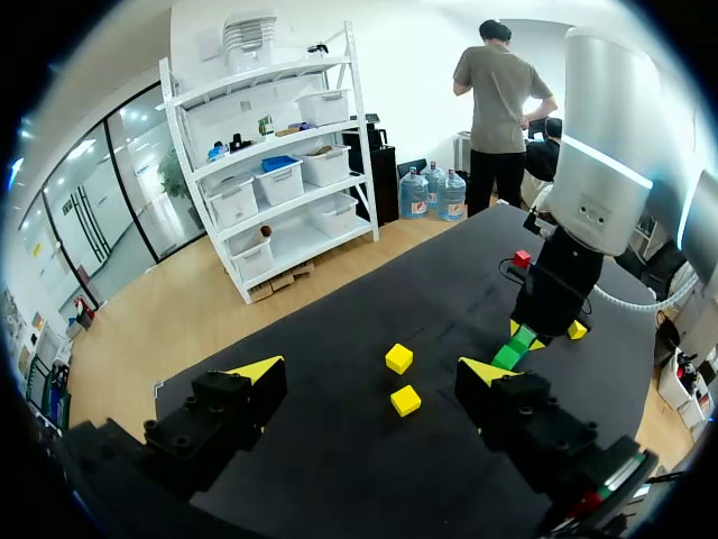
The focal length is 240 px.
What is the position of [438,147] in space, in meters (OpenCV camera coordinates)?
(0.744, -1.381, 2.234)

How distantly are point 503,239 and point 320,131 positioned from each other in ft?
3.876

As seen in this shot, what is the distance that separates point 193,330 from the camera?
1.317m

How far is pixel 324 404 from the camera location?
305mm

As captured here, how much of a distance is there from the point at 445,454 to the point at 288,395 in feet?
0.805

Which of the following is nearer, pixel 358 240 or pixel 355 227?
pixel 355 227

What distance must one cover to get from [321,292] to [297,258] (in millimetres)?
286

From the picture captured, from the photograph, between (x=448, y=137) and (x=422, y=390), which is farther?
(x=448, y=137)

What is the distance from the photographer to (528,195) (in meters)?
1.440

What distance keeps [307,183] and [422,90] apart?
1553mm

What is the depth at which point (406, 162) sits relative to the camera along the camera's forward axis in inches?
85.79

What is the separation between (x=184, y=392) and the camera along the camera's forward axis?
30.4 centimetres

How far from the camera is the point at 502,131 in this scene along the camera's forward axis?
96.8 cm

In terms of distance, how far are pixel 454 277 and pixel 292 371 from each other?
36.7cm

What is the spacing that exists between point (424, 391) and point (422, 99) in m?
2.490

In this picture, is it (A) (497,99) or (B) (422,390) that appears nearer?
(B) (422,390)

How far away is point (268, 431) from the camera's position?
0.270 meters

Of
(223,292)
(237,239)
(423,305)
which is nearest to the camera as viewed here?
(423,305)

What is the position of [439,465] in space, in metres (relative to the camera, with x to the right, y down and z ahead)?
(0.089, 0.245, 0.220)

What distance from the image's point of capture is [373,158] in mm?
1649

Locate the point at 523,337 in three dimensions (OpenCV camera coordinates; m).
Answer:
(0.223, 0.091, 0.283)

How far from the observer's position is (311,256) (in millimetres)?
1605

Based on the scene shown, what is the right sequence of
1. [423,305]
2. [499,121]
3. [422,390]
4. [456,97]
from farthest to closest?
[456,97] → [499,121] → [423,305] → [422,390]
